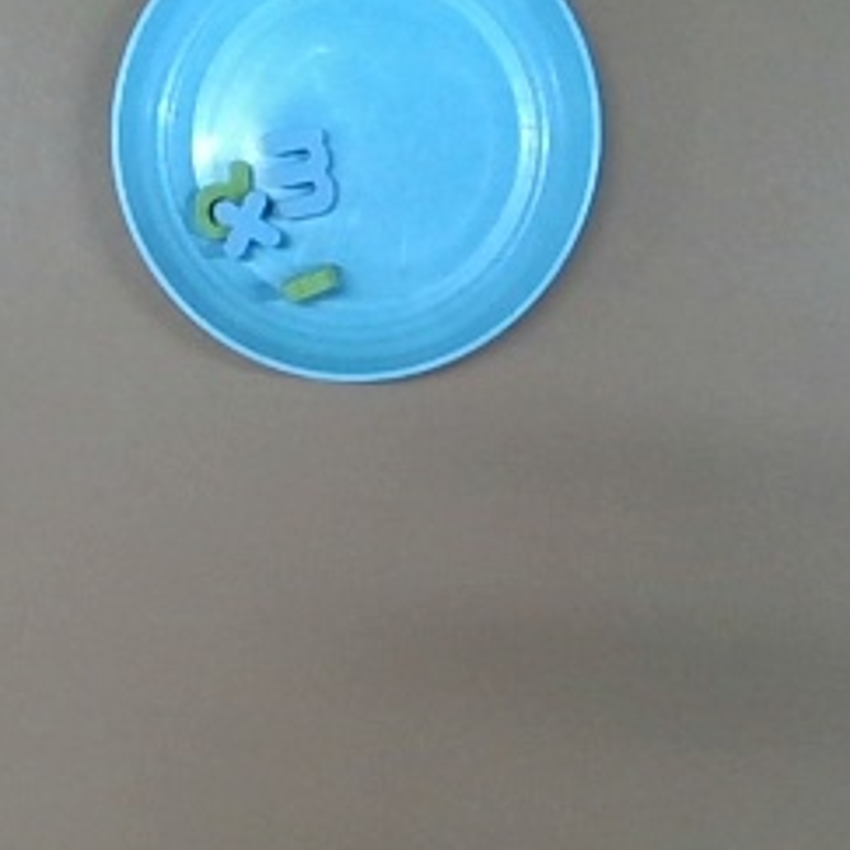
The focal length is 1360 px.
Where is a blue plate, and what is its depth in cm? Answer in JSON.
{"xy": [355, 117], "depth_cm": 57.4}
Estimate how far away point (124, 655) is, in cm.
61.4
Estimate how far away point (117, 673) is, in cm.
61.5
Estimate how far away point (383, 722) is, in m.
0.62
